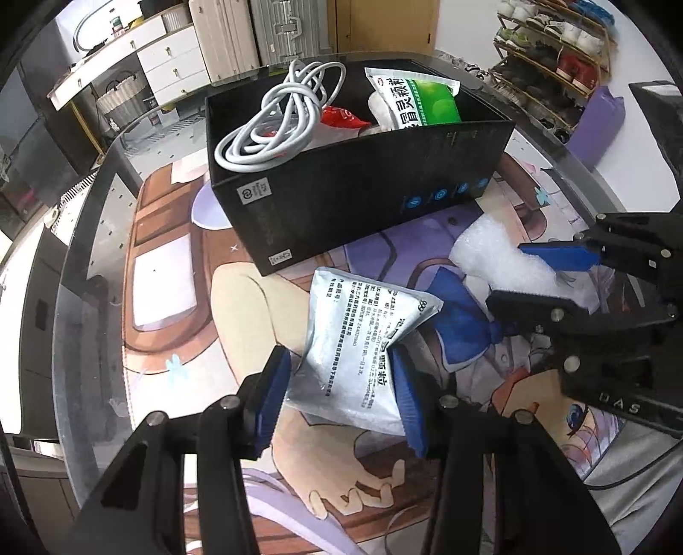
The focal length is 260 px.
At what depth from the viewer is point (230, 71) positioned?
100.1 cm

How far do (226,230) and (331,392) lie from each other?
0.416 ft

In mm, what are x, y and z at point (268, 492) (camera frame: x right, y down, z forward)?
(-36, 105, 98)

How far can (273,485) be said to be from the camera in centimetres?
10.0

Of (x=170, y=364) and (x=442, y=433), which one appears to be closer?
(x=442, y=433)

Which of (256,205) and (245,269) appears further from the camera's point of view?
(245,269)

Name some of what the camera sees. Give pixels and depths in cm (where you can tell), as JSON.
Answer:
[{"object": "red packet", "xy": [341, 117], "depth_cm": 14.8}, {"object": "coiled grey cable", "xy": [273, 124]}, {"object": "cartoon-printed mat", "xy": [170, 341], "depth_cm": 13.4}, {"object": "silver printed pouch", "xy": [363, 324], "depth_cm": 12.1}, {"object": "shoe rack", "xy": [552, 42]}, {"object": "black box", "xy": [363, 192], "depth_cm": 12.5}]

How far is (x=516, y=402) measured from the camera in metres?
0.113

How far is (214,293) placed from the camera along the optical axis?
14.7 centimetres

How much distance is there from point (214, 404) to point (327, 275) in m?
0.083

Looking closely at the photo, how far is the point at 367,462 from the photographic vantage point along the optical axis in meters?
0.106

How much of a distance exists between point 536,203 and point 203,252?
0.273 metres

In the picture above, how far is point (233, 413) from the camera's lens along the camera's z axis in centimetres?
6.8

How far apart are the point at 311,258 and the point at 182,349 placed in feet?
0.316

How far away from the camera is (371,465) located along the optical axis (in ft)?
0.344

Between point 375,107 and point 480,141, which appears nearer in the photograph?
point 480,141

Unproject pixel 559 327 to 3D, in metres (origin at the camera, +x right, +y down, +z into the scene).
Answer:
(0.095, 0.019, 0.083)

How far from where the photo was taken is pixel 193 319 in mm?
140
